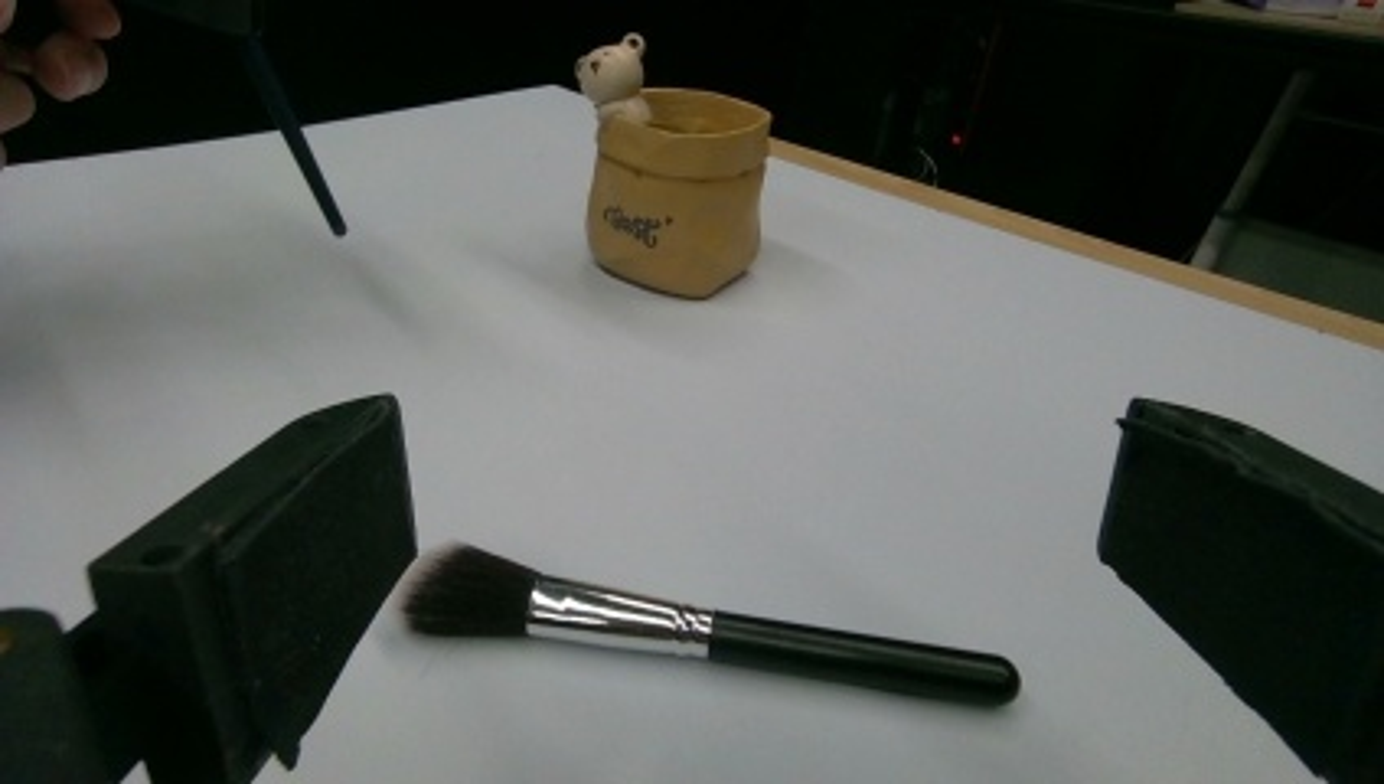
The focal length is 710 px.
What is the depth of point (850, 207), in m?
0.45
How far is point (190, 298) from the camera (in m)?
0.31
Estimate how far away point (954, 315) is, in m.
0.33
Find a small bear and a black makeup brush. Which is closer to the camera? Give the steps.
Small bear: at (615, 73), depth ≈ 29.6 cm
Black makeup brush: at (719, 628), depth ≈ 17.1 cm
Comparison: 17.1 < 29.6
Closer to the camera: black makeup brush
